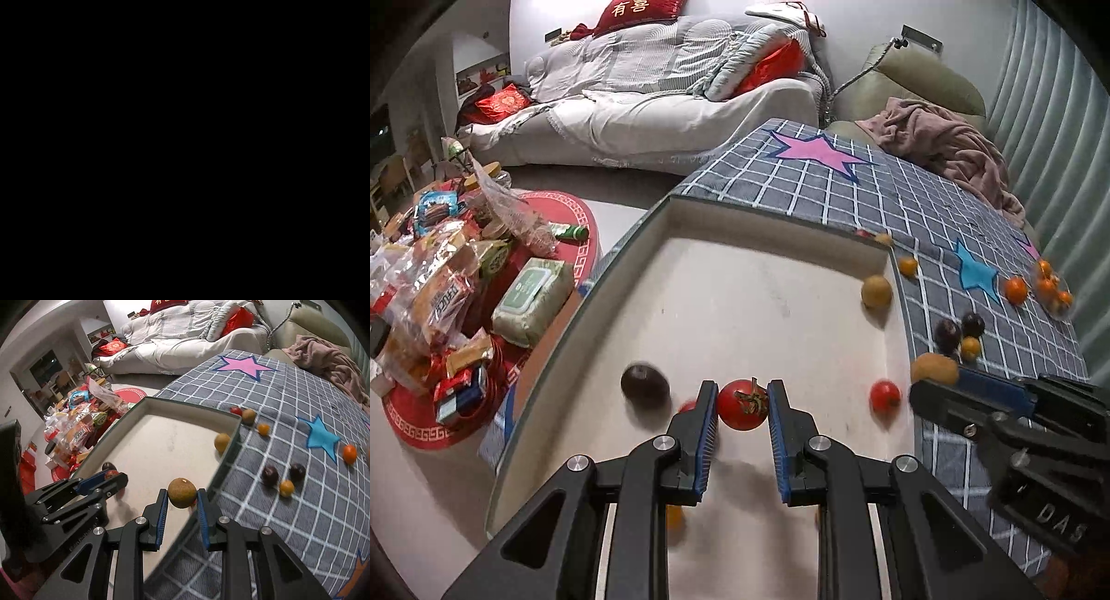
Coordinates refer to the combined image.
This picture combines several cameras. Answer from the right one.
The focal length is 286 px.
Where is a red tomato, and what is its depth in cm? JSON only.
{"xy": [743, 405], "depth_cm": 10.8}
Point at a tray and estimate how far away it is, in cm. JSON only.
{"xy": [666, 216], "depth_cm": 24.1}
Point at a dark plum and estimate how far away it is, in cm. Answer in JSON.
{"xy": [644, 384], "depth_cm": 14.1}
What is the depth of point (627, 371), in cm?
14.2
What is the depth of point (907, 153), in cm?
74.0
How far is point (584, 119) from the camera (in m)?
0.97
